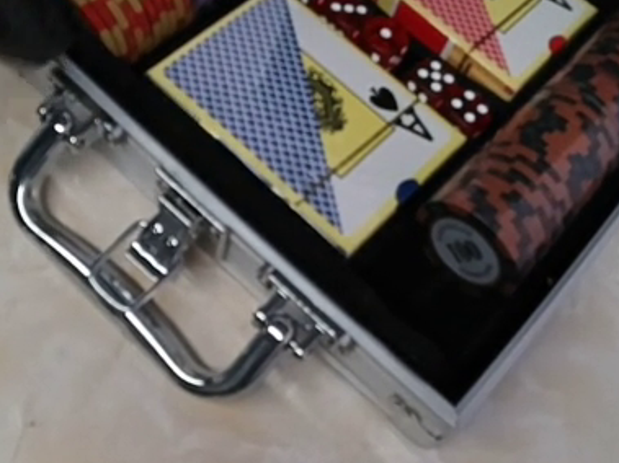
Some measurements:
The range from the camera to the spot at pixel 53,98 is 25 cm.
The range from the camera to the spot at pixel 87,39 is 26 cm.
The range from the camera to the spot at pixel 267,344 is 24 cm.
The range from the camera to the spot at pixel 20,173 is 25 cm.
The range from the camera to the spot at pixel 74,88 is 25 cm.
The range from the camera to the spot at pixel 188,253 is 27 cm.
